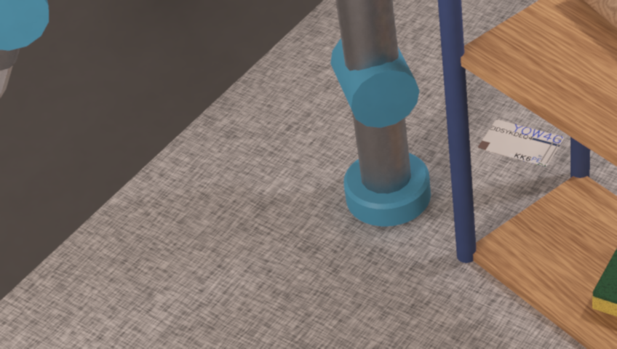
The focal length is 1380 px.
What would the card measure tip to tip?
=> 0.08m.
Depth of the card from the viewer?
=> 1.60m.
